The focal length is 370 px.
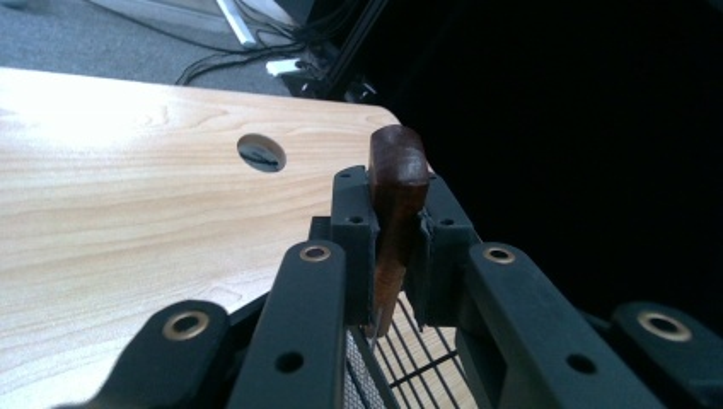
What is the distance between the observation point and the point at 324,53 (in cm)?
187.9

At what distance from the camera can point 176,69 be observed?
133.9 cm

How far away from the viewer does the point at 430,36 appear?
4.453 ft

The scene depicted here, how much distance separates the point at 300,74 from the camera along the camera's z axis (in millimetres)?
1774

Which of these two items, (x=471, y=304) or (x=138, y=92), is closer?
(x=471, y=304)

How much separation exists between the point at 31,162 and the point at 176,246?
10.5cm

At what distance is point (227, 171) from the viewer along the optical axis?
0.325m

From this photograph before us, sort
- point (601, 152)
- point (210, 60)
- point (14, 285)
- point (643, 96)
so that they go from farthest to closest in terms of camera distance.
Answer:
point (210, 60), point (601, 152), point (643, 96), point (14, 285)

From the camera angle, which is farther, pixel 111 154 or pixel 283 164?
pixel 283 164

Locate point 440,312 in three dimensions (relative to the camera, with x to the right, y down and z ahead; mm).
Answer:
(19, 26, 89)

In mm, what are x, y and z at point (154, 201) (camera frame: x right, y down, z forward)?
(-153, -2, 272)

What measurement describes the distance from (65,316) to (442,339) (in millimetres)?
270

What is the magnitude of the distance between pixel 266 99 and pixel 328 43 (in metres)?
1.551

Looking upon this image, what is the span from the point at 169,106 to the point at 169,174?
8.2 cm

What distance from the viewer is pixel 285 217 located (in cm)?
32.9

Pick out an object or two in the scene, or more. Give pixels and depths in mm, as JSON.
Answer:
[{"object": "brown wooden handle", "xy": [396, 183], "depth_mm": 85}]

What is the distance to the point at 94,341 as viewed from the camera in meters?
0.203

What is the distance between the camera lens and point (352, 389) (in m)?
0.245
